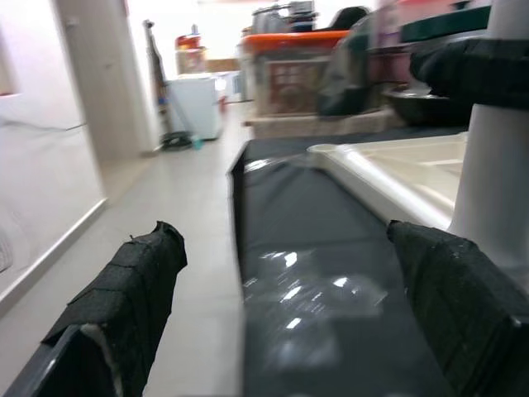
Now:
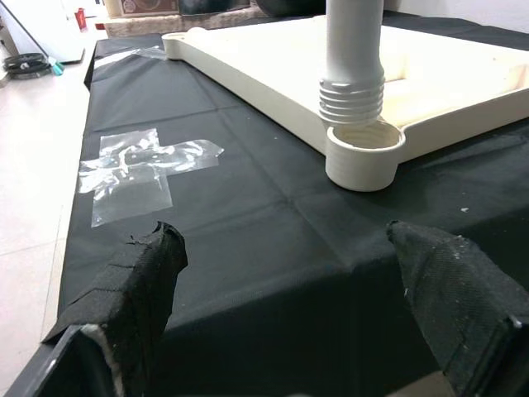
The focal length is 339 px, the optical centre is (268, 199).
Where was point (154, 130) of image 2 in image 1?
[311, 254]
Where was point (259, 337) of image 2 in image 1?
out of view
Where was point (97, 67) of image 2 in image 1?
[248, 170]
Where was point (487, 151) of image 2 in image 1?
out of view
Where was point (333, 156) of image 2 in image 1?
hidden
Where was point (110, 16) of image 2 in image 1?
[256, 114]
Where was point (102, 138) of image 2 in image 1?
[261, 257]
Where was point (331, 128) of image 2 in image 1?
hidden
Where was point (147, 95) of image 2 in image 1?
[299, 210]
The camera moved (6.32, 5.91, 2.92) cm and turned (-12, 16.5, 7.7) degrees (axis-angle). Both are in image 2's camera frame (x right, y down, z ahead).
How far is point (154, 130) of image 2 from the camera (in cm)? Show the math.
In image 1: (311, 254)
Lens distortion: small
With the camera's turn undone = (311, 254) rotated by (12, -16.5, -7.7) degrees = (215, 183)
Parallax in x = 215 - 154 = 61 px
Pixels from centre = 215 - 268 = -53 px
Depth = (focal length * move right - pixels from centre * move ahead) / parallax = (339 * 6.32 - (-53) * 2.92) / 61 = (2142.48 - (-154.76)) / 61 = 2297.24 / 61 = 37.7 cm
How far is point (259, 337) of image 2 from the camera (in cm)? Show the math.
In image 1: out of view, so can't triangulate
Depth ≈ 18.7 cm
